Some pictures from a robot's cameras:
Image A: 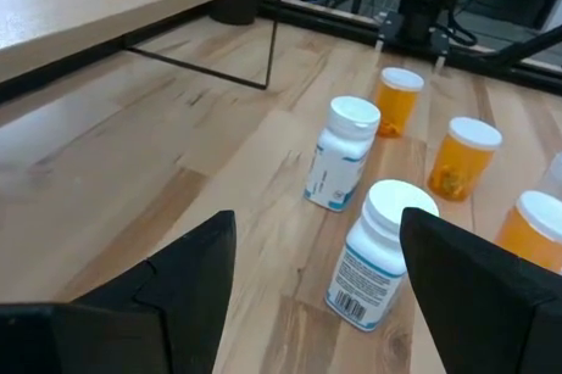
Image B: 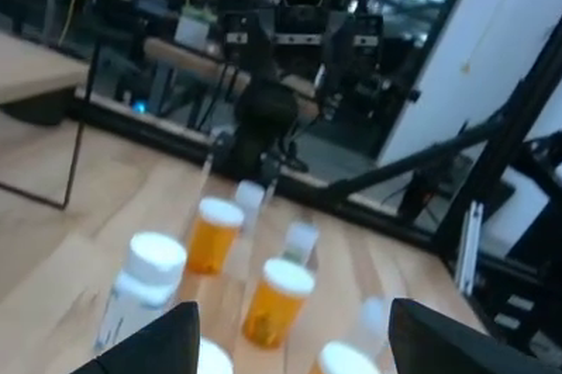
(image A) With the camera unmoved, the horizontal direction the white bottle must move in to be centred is left.
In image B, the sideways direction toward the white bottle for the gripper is left.
